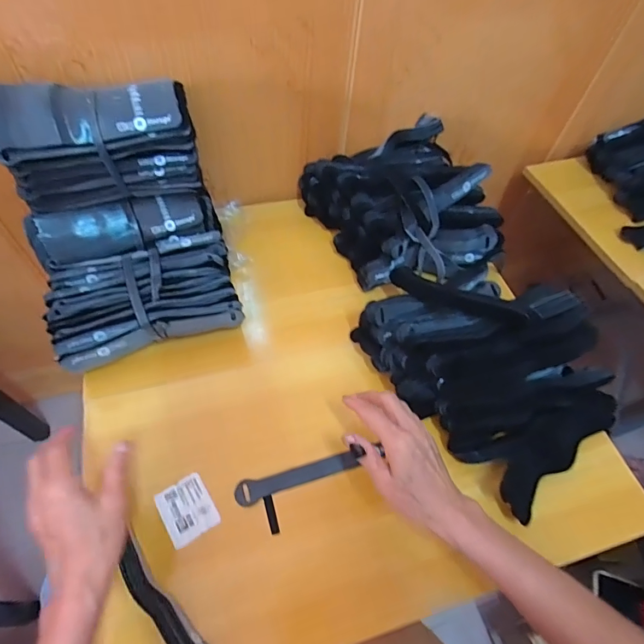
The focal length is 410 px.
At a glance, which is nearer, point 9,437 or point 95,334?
point 95,334

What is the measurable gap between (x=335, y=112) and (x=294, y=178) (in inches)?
4.83

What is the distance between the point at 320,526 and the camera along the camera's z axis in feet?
1.611

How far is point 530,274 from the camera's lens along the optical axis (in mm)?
1041

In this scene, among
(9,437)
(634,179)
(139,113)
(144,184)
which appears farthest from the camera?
(9,437)

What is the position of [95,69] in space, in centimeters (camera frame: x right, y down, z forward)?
(-26.0, -28.9, 47.3)

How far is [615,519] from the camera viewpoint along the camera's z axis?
470 millimetres

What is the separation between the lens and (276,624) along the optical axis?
0.457m

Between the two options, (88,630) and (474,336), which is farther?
(474,336)

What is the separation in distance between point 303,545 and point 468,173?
0.525m

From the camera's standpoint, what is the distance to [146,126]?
1.488ft

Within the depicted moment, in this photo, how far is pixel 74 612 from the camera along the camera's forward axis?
288 millimetres

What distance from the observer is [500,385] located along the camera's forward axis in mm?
458

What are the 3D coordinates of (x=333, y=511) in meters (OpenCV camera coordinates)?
(0.014, 0.226, 0.493)

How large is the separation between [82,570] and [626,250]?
841mm

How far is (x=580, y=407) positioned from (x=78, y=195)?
64.2cm

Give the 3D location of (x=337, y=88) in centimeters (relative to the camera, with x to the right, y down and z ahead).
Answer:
(2.2, -32.6, 57.6)

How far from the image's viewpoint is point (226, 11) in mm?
478

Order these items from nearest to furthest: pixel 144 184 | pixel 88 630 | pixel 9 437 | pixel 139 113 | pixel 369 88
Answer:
pixel 88 630
pixel 139 113
pixel 144 184
pixel 369 88
pixel 9 437

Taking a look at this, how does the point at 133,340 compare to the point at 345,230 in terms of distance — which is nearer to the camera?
the point at 133,340

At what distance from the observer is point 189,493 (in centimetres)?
43.4

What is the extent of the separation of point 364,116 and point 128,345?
46.5 centimetres

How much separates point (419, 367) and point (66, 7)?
53.6 centimetres
